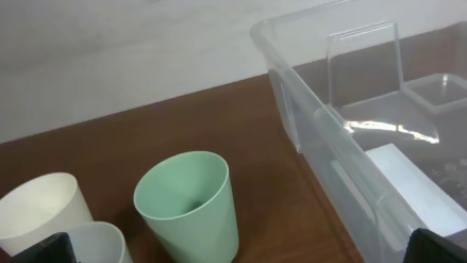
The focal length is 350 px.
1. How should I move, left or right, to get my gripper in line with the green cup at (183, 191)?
Left, that's it.
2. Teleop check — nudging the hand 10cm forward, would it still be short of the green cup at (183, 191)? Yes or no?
Yes
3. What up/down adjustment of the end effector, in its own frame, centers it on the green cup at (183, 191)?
Shift 11.8cm down.
